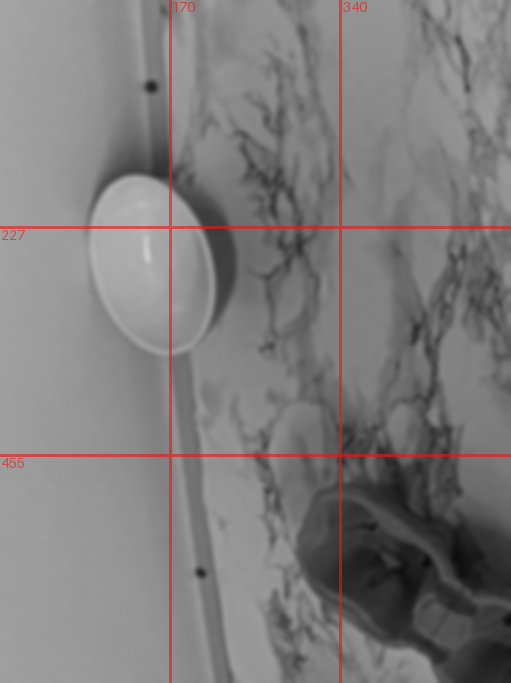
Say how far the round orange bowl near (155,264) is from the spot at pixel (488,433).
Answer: 9.8 inches
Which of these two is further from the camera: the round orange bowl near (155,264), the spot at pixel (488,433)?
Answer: The round orange bowl near (155,264)
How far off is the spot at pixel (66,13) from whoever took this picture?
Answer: 20.1 inches
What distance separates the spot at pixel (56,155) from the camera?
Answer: 21.0 inches
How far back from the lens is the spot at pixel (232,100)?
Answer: 20.2 inches
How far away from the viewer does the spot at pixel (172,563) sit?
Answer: 27.4 inches
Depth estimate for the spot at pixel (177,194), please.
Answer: 19.4 inches
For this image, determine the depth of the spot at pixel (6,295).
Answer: 20.7 inches
